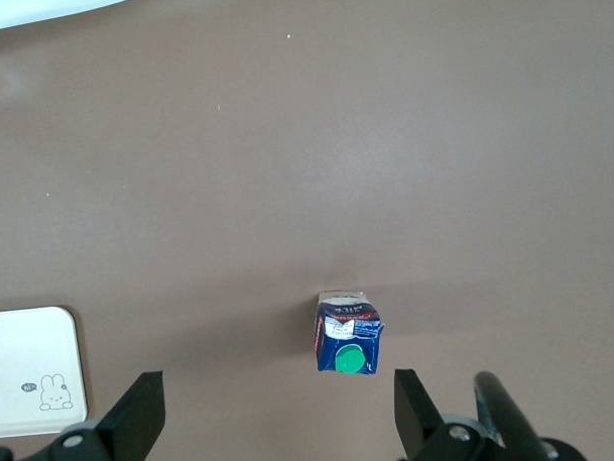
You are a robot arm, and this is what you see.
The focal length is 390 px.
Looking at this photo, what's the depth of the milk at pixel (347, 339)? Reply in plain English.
Looks like 41.6 cm.
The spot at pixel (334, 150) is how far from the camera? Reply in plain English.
It's 61.9 cm away.
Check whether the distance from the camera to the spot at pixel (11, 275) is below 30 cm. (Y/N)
N
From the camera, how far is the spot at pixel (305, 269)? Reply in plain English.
I'd estimate 63.2 cm.
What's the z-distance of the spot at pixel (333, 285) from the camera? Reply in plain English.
I'd estimate 63.1 cm.
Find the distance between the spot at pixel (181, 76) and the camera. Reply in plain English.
62.6 cm.
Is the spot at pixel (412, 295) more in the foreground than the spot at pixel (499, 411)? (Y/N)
N
